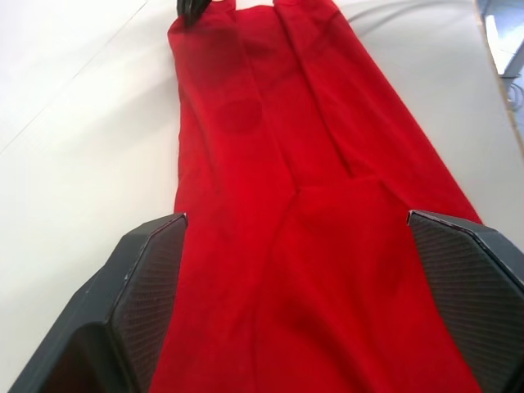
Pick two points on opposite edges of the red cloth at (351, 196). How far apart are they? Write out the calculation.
Actual span ≈ 17.1 cm
Endpoints: (177, 196), (463, 196)
Span in the image = 463 - 177 = 286 px
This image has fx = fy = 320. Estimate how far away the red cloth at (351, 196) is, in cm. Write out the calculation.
Distance = focal length * actual span / span in the image = 320 * 17.1 / 286 = 19.1 cm
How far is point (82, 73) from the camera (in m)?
0.327
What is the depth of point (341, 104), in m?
0.236
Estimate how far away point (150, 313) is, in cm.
6.8
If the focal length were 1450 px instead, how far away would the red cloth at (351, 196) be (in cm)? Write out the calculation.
Distance = focal length * actual span / span in the image = 1450 * 17.1 / 286 = 86.7 cm
